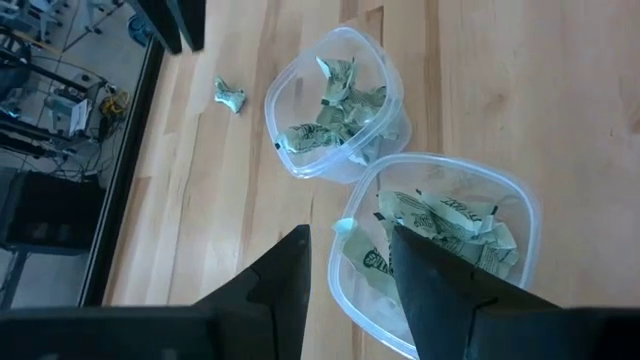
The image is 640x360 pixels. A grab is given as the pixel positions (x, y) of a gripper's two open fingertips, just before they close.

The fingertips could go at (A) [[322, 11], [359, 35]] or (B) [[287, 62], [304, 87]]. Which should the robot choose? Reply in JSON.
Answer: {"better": "B", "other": "misses"}

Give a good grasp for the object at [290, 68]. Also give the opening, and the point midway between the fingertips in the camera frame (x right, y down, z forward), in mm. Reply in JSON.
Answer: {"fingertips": [[280, 71], [317, 68]], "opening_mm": 46, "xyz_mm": [-23, -105, 300]}

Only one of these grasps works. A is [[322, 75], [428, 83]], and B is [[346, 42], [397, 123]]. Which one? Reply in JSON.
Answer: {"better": "A", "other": "finger_hits_object"}

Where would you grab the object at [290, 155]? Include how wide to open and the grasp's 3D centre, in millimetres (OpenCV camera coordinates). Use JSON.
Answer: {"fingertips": [[322, 81], [384, 165]], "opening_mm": 90, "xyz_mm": [18, -44, 219]}

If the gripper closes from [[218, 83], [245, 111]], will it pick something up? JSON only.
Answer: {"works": true}

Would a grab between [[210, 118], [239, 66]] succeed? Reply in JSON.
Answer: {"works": true}

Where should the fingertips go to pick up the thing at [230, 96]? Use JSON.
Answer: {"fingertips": [[209, 96], [258, 100]]}

